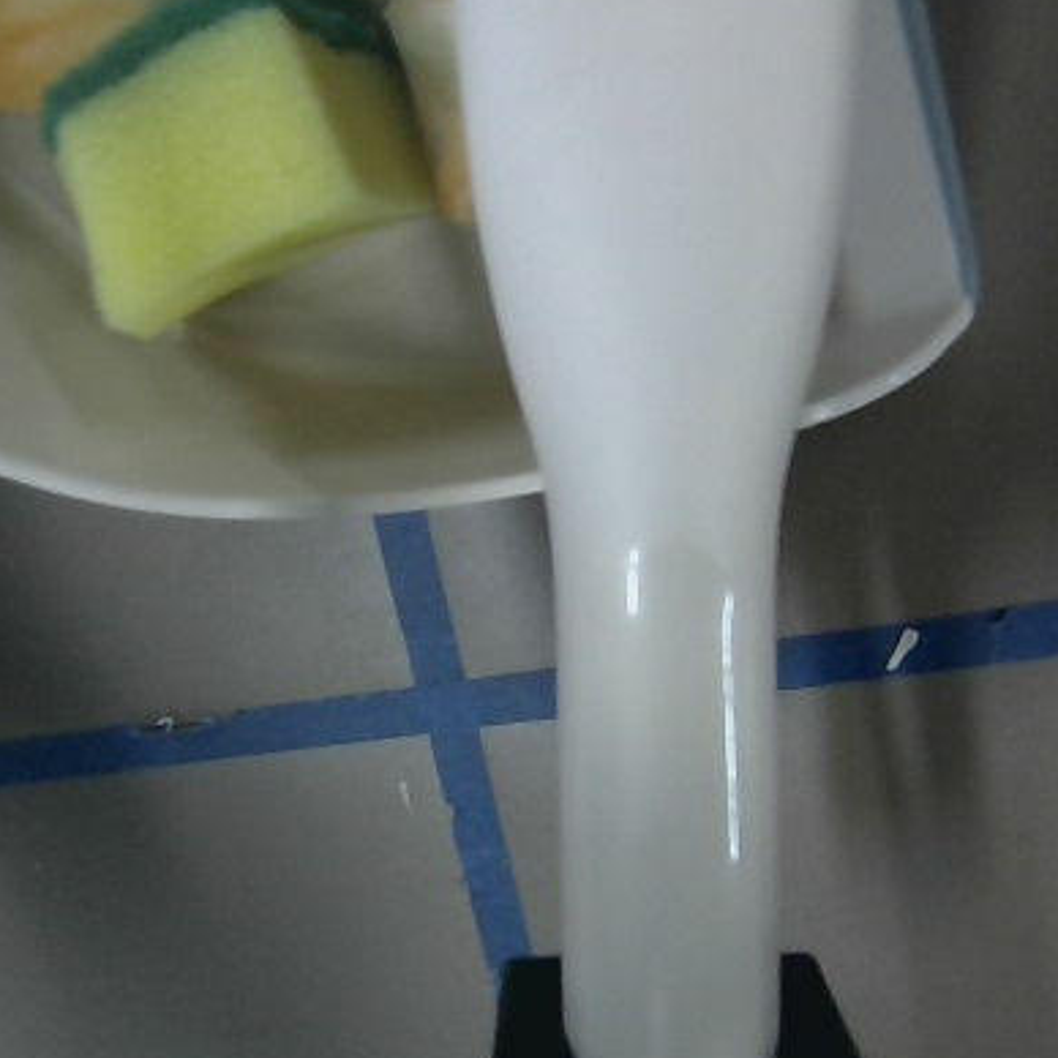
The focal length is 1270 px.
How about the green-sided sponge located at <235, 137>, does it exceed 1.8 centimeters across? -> yes
